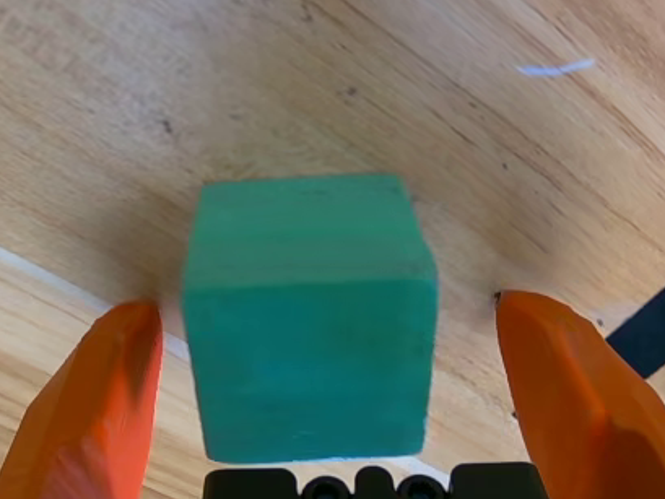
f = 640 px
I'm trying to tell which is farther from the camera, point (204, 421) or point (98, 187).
Point (98, 187).

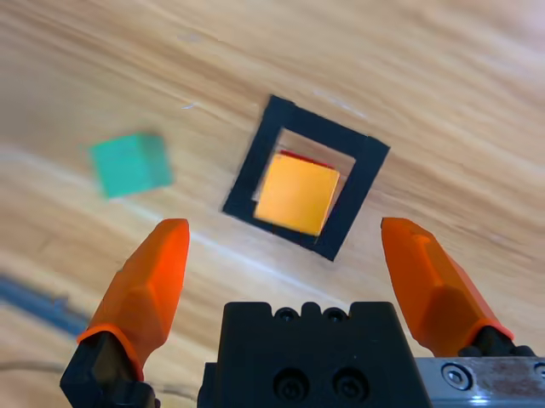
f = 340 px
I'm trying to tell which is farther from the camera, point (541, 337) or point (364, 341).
Point (541, 337).

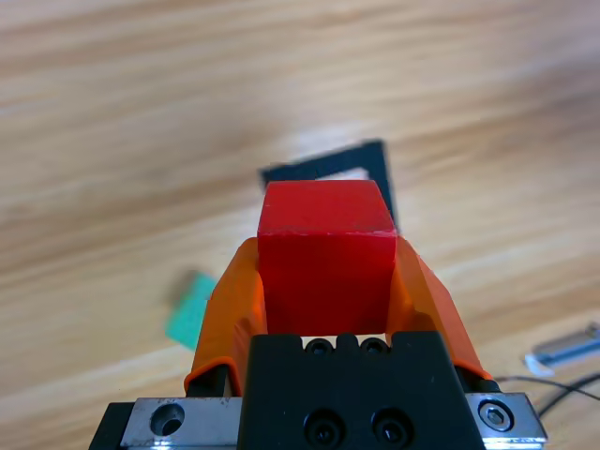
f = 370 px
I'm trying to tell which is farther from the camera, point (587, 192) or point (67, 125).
Point (587, 192).

